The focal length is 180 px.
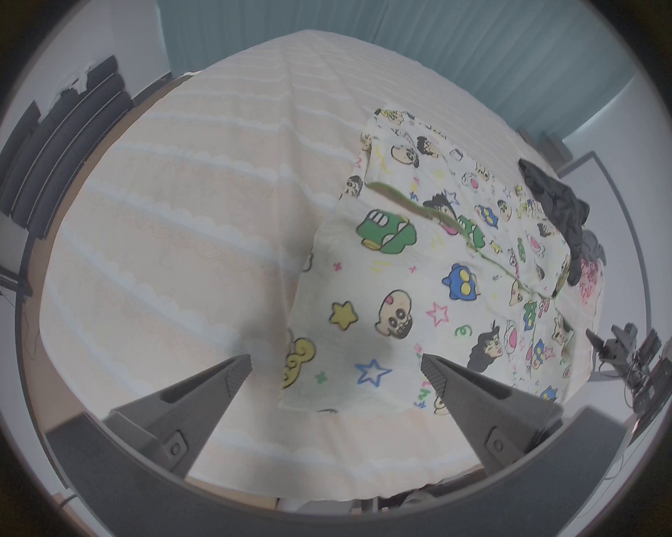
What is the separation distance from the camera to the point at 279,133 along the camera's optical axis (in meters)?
0.18

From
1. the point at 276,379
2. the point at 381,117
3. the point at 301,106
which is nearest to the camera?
the point at 276,379

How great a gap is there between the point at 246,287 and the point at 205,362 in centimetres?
6.6

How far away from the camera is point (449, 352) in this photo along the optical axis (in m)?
0.15

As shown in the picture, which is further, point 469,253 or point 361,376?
point 469,253

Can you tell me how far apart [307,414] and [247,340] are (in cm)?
7.0

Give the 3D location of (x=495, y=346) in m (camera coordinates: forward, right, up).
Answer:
(0.166, 0.197, -0.096)

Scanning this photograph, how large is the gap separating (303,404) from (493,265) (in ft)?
0.88

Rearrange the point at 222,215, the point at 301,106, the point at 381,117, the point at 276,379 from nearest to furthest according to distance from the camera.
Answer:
the point at 276,379 < the point at 222,215 < the point at 301,106 < the point at 381,117

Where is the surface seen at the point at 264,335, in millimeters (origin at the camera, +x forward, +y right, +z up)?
(122, -52, -49)

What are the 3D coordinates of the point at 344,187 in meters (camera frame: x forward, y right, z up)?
(0.174, 0.009, 0.082)

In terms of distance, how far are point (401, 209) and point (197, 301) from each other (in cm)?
20.5

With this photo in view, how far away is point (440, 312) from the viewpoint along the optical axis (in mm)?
160

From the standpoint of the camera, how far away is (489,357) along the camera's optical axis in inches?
6.35

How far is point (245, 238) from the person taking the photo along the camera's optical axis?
14.1 cm

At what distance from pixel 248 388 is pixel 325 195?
0.18m

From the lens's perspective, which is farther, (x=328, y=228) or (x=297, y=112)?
(x=297, y=112)

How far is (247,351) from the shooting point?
117 millimetres

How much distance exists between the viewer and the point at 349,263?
0.15m

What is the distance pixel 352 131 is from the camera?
0.689 ft

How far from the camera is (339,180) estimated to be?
17.9cm

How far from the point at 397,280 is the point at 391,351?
0.06 meters
